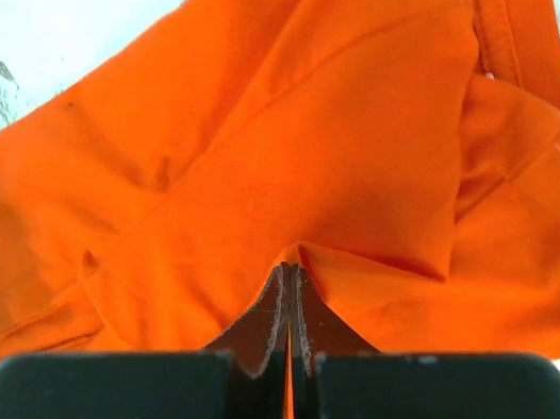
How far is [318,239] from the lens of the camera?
182mm

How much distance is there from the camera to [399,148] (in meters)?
0.161

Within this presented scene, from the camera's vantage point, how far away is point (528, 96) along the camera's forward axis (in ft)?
0.456

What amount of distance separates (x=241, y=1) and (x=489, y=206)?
0.416 feet

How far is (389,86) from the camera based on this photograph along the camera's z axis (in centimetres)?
15.8

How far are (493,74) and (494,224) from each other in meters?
0.057

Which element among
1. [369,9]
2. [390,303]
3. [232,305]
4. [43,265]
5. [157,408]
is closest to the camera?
[157,408]

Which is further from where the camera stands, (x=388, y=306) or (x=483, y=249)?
(x=388, y=306)

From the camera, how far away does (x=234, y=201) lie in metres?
0.188

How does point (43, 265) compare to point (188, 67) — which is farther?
point (43, 265)

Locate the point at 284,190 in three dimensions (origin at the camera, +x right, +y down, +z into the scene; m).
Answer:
(0.002, -0.008, 0.182)

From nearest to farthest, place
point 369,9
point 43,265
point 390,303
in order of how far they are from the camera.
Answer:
point 369,9 < point 390,303 < point 43,265

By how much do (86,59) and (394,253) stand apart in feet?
0.605

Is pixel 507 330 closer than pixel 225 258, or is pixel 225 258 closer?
pixel 507 330

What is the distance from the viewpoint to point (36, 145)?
222mm

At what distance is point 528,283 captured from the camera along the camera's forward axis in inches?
6.03

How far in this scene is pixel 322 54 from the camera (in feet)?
0.536

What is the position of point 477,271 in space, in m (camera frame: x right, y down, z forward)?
(0.078, 0.025, 0.160)

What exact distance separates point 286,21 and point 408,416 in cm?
16.7

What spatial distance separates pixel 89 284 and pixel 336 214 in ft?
0.417

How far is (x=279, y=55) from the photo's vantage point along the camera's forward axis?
0.168 metres

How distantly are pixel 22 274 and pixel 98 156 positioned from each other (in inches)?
3.92

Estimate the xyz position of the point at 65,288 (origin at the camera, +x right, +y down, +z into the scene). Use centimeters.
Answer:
(-12.1, 4.5, 23.6)
